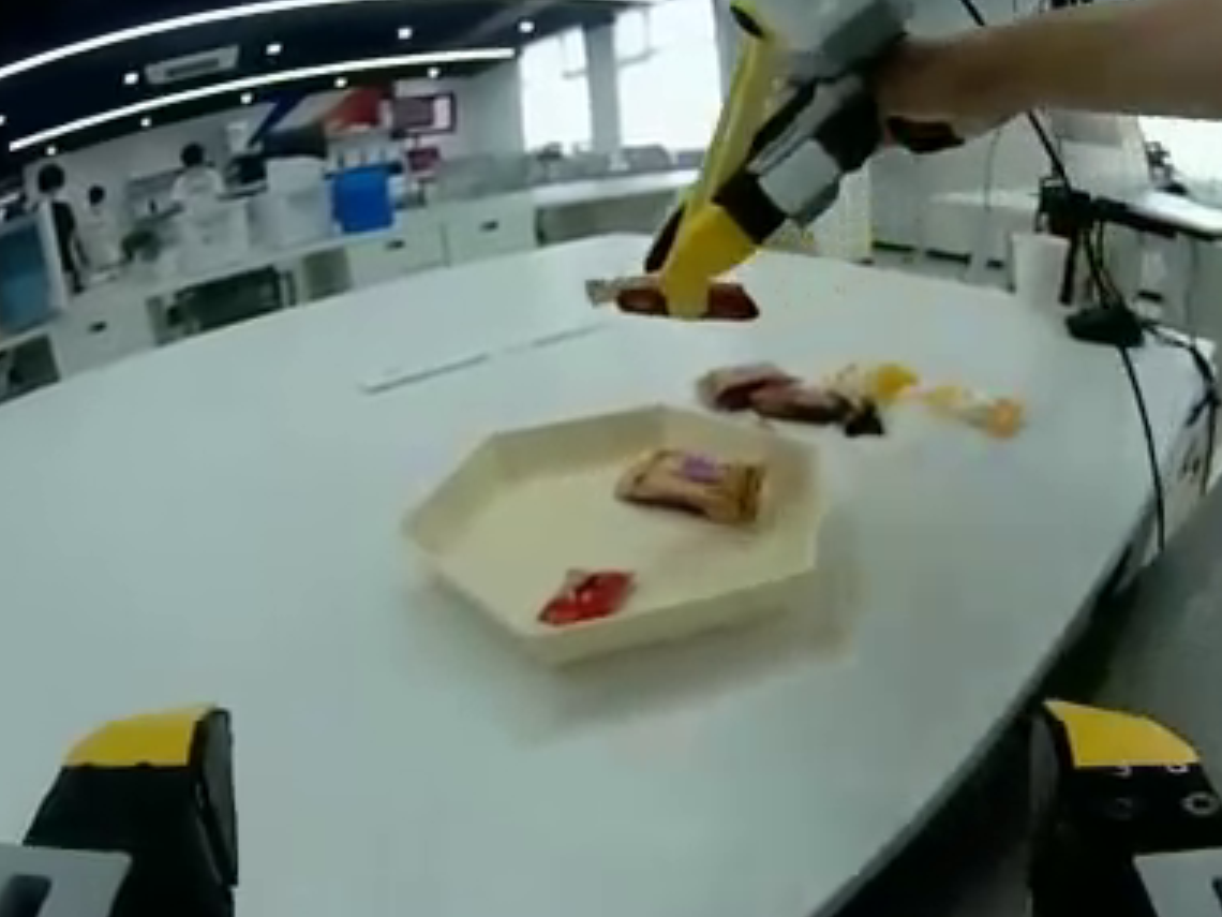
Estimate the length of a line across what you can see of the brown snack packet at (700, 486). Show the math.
True size ≈ 7.9 cm
Endpoints: (628, 473), (764, 498)
Size in the image = √((764 - 628)² + (498 - 473)²) = 138 px
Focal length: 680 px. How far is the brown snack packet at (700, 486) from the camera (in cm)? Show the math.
Distance = focal length · true size / size in the image = 680 · 7.9 / 138 = 38.9 cm
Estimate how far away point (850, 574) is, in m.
0.310
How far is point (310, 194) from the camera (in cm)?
229.6
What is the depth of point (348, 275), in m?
2.340
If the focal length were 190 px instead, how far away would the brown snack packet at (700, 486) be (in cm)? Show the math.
Distance = focal length · true size / size in the image = 190 · 7.9 / 138 = 10.9 cm
